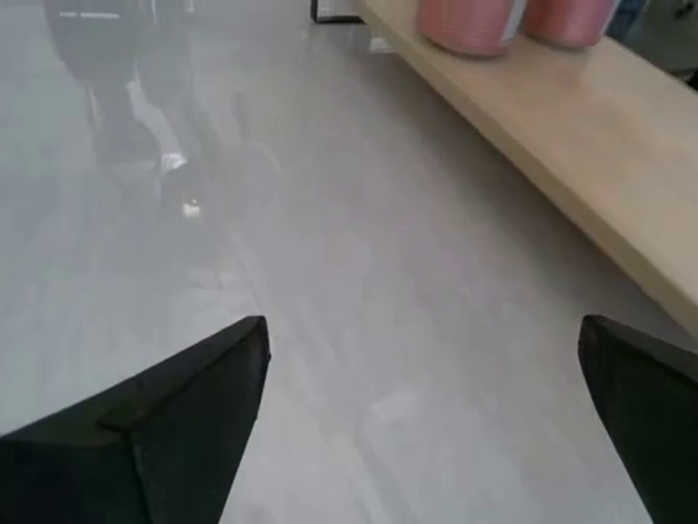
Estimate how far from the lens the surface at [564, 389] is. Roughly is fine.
The surface at [564, 389] sits 8 inches from the camera.
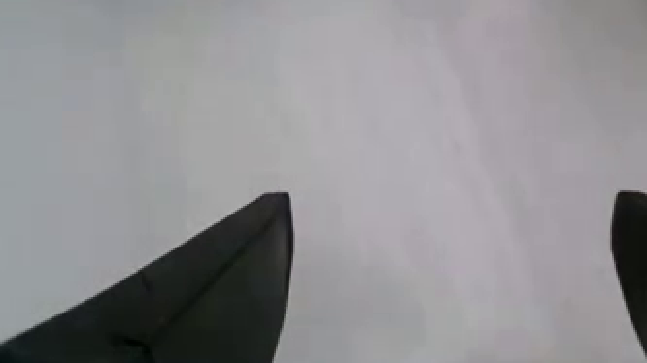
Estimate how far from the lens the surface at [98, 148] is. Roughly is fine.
The surface at [98, 148] sits 13 inches from the camera.
